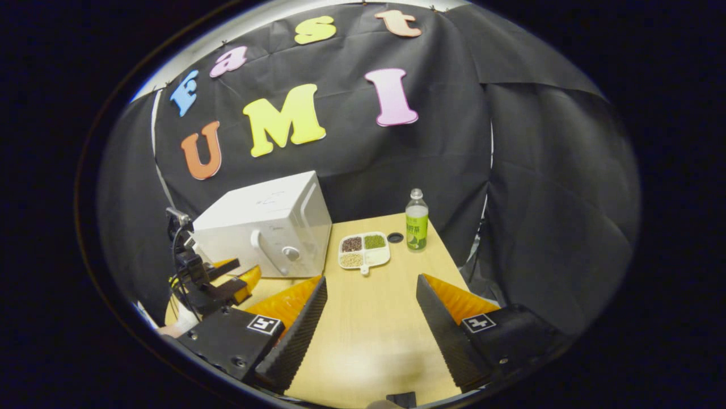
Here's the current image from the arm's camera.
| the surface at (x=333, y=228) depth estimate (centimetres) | 73.0 |
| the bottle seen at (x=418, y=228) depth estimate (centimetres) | 47.0 |
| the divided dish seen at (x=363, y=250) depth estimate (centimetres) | 56.1 |
